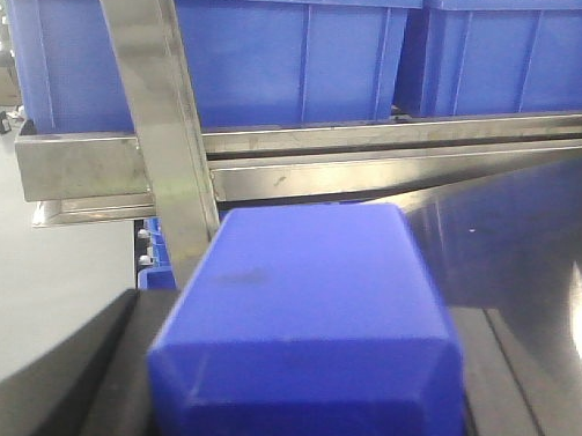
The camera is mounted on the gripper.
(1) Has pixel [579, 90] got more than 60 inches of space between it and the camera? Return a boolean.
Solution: false
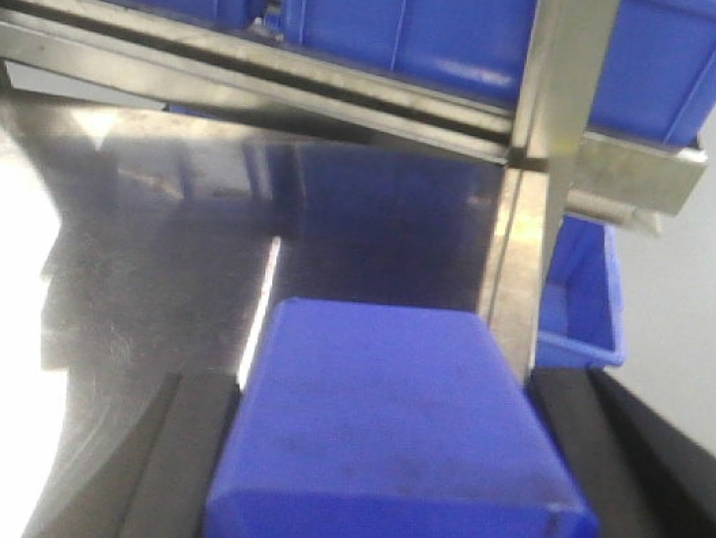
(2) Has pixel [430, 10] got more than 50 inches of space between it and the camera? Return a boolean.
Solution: false
